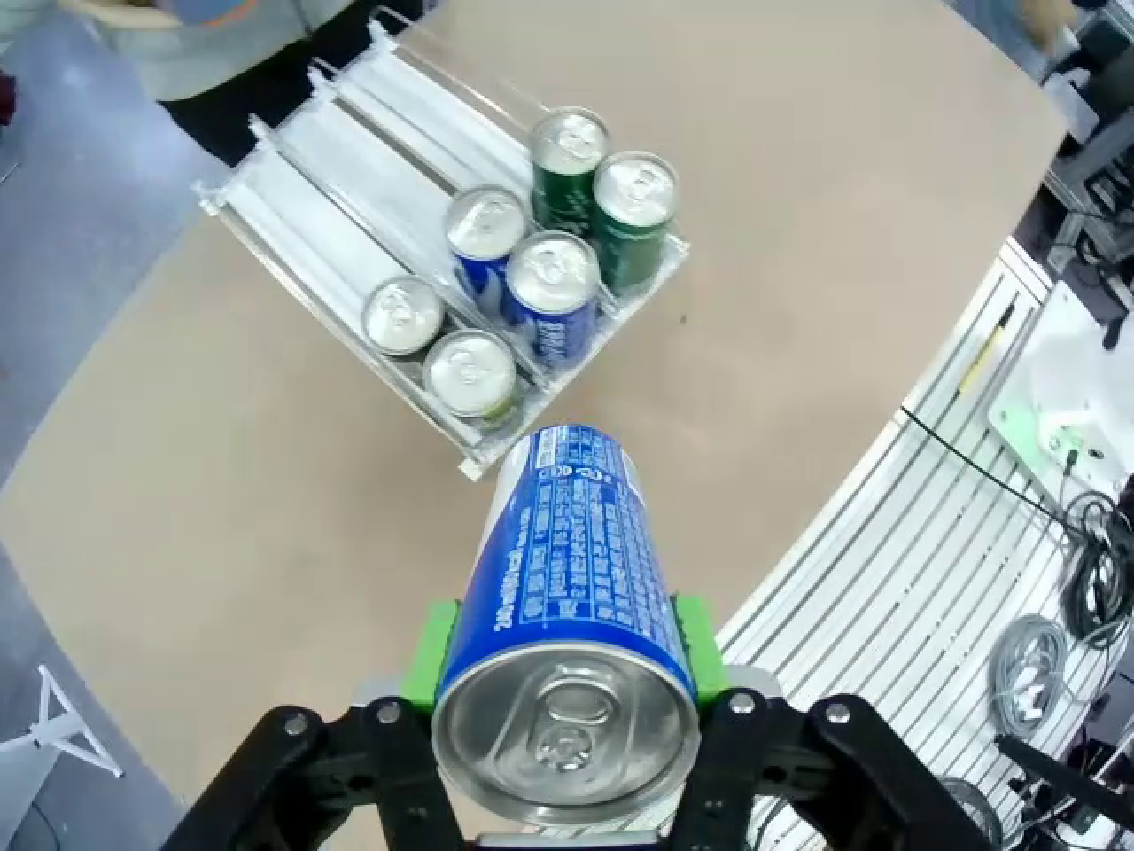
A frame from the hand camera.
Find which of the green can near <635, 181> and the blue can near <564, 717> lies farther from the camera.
green can

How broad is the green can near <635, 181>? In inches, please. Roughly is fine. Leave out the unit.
2

